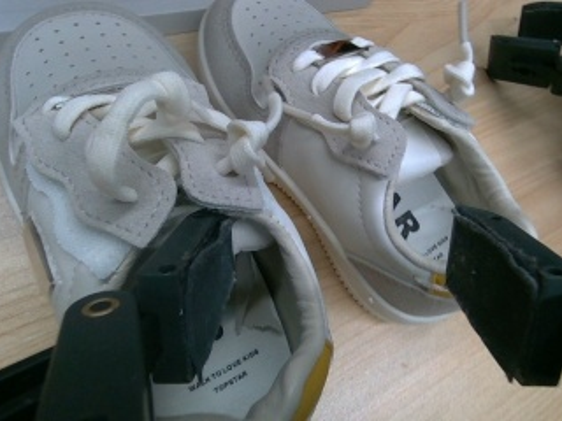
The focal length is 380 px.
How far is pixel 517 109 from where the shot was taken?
0.757 feet

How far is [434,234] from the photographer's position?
0.157m

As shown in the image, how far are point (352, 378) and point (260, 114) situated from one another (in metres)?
0.110

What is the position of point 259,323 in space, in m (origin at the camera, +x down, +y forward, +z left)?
(0.034, 0.114, 0.006)

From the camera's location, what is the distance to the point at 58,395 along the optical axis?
0.162ft

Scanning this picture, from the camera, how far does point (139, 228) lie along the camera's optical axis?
0.083 meters

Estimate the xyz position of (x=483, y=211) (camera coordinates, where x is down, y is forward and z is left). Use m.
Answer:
(0.000, 0.092, -0.051)

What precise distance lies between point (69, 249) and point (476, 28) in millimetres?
270

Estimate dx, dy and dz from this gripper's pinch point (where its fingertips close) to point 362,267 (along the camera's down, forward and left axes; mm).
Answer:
(13, 25, -13)

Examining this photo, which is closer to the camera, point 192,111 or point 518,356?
point 518,356

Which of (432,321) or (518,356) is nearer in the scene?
(518,356)

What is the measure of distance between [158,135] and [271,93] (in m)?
0.052

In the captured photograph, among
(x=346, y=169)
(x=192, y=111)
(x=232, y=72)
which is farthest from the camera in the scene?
(x=232, y=72)

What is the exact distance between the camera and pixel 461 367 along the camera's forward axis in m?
0.166

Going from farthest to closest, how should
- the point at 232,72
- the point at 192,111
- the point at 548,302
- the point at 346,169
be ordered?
the point at 232,72
the point at 346,169
the point at 192,111
the point at 548,302

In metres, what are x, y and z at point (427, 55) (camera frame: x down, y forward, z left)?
(-0.093, 0.223, -0.088)

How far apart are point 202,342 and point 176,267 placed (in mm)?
19

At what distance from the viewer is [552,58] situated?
195mm

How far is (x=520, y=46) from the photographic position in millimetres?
203

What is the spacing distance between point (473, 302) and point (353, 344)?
8.0cm

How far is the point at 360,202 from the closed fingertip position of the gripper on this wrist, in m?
0.017

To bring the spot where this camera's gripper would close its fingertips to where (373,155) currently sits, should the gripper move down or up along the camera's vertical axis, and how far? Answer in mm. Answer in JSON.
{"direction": "up", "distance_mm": 24}

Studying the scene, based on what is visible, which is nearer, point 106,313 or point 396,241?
point 106,313

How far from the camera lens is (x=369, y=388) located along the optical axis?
0.502 feet

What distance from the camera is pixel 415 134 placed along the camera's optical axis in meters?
0.135

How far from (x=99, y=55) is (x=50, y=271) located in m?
0.073

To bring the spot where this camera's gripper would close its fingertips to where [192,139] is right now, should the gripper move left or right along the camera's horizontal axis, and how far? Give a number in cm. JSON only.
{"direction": "left", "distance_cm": 3.7}
